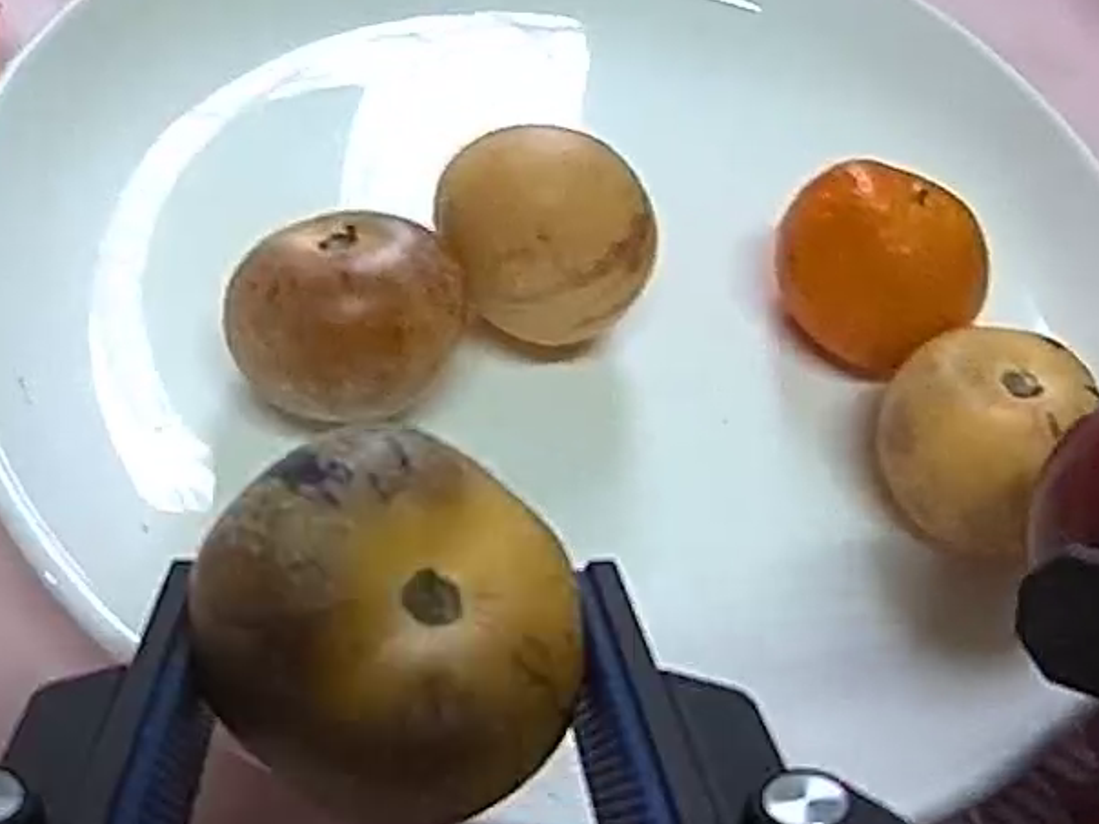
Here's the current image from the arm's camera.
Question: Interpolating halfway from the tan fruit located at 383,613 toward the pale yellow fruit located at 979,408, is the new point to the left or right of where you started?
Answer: right

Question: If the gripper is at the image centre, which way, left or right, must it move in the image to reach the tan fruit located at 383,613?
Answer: left

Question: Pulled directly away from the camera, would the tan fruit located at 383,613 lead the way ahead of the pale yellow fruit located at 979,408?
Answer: no

